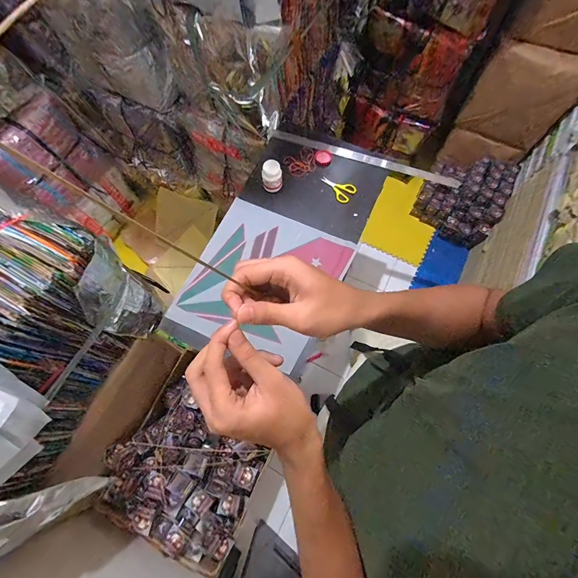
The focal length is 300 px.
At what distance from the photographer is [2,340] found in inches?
19.09

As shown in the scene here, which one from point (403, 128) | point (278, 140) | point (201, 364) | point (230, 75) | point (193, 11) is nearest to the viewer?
point (201, 364)

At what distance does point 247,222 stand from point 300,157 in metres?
0.279

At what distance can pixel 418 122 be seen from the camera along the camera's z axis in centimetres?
143.7

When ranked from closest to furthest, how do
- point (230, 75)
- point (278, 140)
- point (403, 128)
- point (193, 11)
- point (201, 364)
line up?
point (201, 364)
point (193, 11)
point (230, 75)
point (278, 140)
point (403, 128)

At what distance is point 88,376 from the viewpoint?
711mm

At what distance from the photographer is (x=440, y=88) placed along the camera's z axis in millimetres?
1310

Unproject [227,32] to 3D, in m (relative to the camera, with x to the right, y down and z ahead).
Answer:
(-0.155, -0.646, 0.761)

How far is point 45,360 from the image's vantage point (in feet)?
1.929

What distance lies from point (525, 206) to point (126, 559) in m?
1.923

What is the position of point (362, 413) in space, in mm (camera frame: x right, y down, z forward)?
(114, 190, 463)

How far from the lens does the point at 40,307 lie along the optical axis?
511mm

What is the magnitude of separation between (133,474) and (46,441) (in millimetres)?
363

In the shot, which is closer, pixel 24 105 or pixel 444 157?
pixel 24 105

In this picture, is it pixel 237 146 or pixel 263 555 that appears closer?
pixel 263 555

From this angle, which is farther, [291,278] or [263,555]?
[263,555]

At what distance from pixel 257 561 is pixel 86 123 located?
1.793 metres

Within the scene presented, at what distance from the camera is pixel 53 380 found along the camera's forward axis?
626 mm

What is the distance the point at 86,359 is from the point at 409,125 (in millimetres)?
1633

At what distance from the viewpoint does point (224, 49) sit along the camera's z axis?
0.813 meters

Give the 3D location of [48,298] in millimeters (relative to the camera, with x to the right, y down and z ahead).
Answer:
(-413, 16, 517)

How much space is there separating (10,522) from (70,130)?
4.562ft

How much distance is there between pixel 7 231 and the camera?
562mm
